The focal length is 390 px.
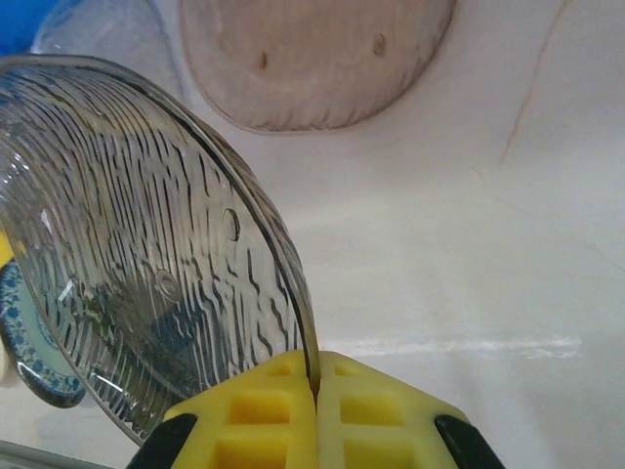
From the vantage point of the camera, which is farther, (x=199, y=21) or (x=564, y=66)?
(x=199, y=21)

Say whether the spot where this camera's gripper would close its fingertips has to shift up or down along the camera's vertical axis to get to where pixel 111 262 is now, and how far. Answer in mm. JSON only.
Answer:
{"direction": "up", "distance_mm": 23}

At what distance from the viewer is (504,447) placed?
0.191 m

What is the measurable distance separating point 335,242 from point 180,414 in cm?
15.4

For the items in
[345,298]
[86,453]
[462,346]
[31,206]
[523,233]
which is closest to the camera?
[31,206]

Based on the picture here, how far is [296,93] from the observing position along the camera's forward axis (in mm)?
203

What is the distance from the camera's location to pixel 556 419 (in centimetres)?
17.7

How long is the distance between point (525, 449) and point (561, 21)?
0.192m

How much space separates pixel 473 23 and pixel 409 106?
0.041m

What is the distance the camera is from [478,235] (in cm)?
17.6

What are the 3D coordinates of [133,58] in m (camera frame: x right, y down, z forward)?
(-0.117, -0.116, 0.251)

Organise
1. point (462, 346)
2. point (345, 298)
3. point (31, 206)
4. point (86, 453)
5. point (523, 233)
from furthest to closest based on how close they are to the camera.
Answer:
point (86, 453) → point (345, 298) → point (462, 346) → point (523, 233) → point (31, 206)

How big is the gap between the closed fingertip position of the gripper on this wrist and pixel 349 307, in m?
0.123

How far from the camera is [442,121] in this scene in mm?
173

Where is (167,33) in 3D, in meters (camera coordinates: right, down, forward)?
(-0.088, -0.124, 0.234)

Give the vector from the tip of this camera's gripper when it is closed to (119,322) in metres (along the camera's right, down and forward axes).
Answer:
(-0.079, 0.002, 0.062)

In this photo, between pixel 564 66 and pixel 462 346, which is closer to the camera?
pixel 564 66

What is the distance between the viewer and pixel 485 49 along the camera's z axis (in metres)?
0.160

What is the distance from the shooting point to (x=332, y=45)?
0.620 feet

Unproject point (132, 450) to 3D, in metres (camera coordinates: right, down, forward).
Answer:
(-0.164, 0.199, 0.350)

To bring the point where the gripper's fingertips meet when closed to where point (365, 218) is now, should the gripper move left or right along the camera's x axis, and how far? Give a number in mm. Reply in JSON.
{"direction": "right", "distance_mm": 27}

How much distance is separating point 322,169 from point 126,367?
0.429ft

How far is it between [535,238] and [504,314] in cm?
3.8

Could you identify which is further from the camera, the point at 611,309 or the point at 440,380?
the point at 440,380

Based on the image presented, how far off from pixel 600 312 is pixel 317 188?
0.460ft

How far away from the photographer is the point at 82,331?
0.162 meters

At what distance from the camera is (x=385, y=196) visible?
19.3cm
